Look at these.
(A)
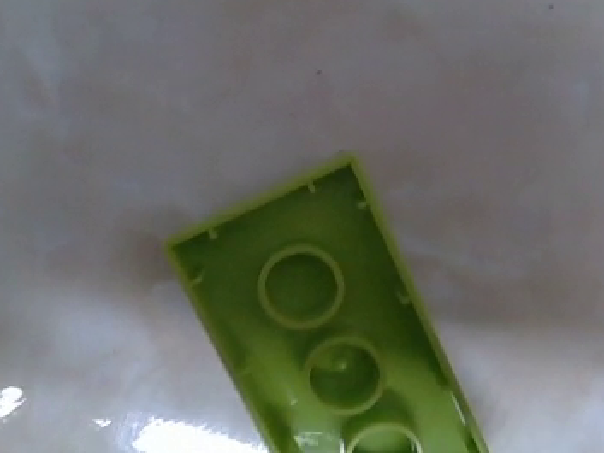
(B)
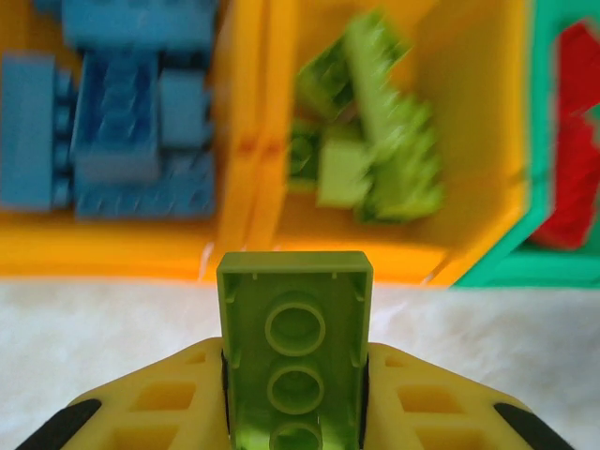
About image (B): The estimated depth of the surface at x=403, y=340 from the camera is 23.6 cm.
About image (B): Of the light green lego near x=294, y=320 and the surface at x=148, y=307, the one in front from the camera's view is the light green lego near x=294, y=320.
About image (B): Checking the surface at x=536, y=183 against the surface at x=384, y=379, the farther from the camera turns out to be the surface at x=536, y=183.
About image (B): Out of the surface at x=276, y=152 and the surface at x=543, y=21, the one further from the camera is the surface at x=543, y=21.
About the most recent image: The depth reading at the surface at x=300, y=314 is 8.1 cm.
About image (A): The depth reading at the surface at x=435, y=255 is 11.5 cm.
